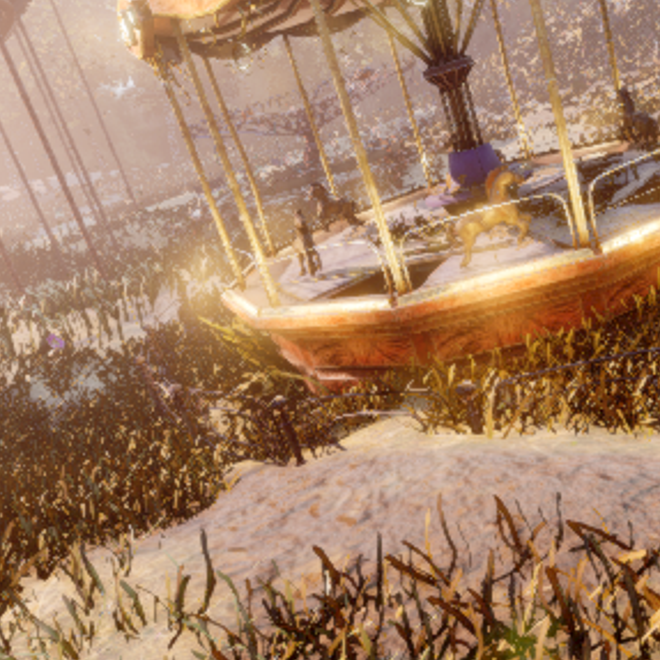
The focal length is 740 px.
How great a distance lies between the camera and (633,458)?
4677mm

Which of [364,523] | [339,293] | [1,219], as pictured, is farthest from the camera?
[1,219]

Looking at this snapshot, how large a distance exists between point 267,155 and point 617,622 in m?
57.7

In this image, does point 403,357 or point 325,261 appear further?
point 325,261

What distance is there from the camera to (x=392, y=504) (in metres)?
4.94

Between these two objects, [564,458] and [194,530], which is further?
[194,530]

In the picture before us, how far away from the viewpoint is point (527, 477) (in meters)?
4.65

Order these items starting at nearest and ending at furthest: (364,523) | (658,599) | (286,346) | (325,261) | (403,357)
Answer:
(658,599) < (364,523) < (403,357) < (286,346) < (325,261)

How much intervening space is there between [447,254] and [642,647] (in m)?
6.84

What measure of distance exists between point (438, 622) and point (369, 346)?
16.8 feet

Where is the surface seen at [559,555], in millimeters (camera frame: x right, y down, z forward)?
(1215, 1181, 3725)

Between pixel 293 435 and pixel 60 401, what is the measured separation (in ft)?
24.0

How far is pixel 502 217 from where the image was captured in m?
7.85

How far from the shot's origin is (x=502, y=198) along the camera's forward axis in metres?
7.80

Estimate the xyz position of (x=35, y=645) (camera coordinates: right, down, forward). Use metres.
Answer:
(-1.65, 1.79, 4.29)

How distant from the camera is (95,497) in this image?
6.28 meters

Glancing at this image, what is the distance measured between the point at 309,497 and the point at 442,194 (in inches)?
236

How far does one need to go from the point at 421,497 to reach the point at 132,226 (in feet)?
109

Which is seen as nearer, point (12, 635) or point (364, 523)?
point (12, 635)

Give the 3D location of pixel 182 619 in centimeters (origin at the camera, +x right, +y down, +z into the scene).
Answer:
(-68, 138, 353)

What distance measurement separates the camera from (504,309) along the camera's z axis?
751cm

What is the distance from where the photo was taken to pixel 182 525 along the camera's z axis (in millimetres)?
6140

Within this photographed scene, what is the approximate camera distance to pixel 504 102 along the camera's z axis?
48739 mm
